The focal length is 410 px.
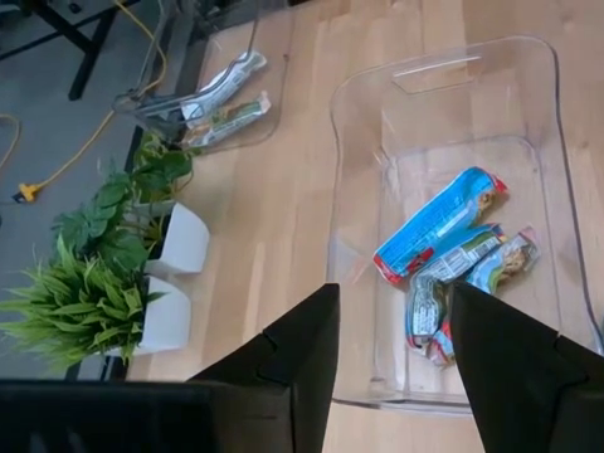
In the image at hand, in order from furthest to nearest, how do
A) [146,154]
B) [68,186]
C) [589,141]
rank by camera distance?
[68,186], [146,154], [589,141]

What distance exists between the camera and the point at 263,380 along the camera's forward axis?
0.059m

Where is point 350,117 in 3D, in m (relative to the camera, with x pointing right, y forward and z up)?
(0.053, 0.436, 0.117)

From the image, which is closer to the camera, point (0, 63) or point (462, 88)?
point (462, 88)

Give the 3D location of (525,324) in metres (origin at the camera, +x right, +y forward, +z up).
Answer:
(0.043, 0.074, -0.019)

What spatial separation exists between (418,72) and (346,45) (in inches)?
8.70

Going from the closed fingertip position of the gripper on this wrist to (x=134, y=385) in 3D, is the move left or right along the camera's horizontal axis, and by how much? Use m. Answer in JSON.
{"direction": "left", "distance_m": 0.037}

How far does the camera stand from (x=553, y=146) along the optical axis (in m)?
0.342

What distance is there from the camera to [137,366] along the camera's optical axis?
0.462m

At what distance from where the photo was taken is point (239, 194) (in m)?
0.500

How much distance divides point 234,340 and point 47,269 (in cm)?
17.3

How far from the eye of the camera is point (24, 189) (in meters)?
2.780

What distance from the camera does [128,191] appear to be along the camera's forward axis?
381 millimetres

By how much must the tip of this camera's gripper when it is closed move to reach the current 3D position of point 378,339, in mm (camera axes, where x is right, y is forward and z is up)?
(45, 240, -78)

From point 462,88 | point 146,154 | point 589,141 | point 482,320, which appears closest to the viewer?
point 482,320

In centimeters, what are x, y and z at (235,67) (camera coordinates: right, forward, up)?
(-8.8, 56.6, 21.6)

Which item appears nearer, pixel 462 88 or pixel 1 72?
pixel 462 88

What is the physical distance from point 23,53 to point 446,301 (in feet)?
15.172

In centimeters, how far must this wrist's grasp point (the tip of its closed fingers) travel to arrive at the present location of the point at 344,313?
27.3

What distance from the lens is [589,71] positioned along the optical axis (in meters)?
0.354

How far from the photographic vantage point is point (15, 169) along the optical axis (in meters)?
2.977

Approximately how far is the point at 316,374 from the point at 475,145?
362 millimetres

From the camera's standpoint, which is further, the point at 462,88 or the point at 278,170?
the point at 278,170

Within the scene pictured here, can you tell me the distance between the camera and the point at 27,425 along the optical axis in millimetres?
39

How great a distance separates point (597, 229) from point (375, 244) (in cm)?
18.6

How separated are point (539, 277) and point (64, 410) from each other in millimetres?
341

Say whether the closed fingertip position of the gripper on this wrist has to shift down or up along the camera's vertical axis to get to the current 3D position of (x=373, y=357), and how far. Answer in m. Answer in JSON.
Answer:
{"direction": "down", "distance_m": 0.092}
